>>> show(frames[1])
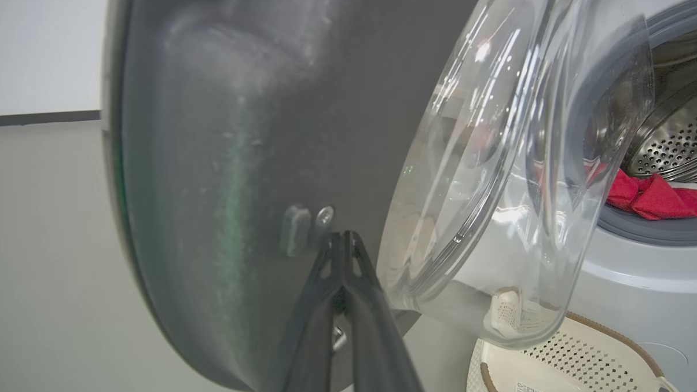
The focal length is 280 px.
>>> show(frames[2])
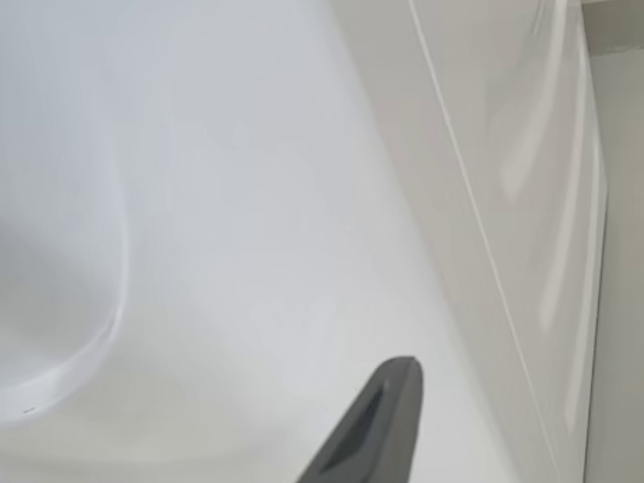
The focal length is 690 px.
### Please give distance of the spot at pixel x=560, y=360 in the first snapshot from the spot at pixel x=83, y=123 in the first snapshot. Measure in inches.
~64.7 in.

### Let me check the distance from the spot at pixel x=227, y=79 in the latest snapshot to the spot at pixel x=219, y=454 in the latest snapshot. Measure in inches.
~7.9 in.

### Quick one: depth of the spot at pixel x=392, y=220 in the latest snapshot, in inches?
~7.8 in.

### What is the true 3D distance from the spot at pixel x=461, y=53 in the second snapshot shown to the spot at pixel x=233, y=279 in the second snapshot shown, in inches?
~4.3 in.

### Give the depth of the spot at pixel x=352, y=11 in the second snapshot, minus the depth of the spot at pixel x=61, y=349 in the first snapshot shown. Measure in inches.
-11.7 in.

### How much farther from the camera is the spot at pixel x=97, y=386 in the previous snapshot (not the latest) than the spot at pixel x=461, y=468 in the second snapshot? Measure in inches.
6.3 in.

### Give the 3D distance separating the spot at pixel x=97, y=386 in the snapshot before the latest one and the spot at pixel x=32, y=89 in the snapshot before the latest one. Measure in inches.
~41.2 in.

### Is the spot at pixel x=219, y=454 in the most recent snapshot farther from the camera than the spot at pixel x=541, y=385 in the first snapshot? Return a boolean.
False

